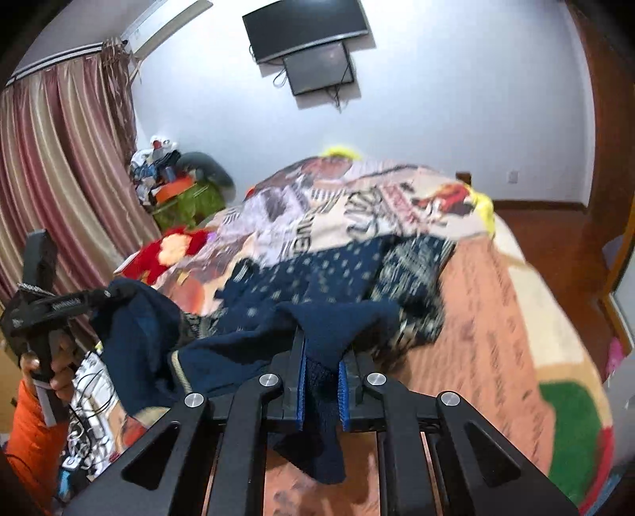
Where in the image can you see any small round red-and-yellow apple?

not in frame

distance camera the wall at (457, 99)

3.5 feet

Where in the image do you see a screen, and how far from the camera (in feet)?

(318, 72), 3.6 feet

